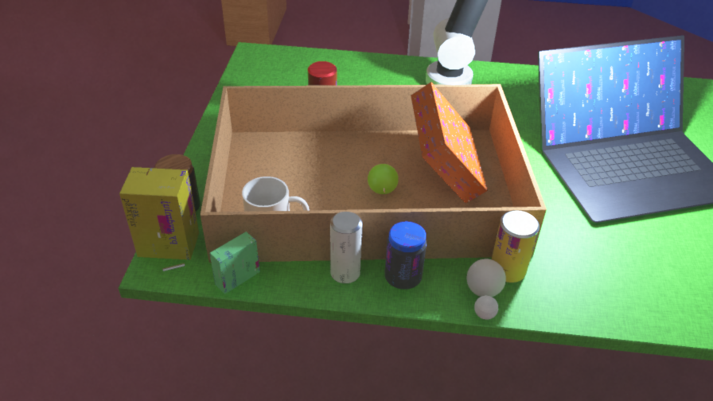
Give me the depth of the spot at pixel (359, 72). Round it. 6 ft
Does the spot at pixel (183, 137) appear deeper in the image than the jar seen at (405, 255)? Yep
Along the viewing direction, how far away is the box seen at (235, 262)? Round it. 4 ft
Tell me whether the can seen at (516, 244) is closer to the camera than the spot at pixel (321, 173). Yep
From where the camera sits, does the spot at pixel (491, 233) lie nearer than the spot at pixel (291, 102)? Yep
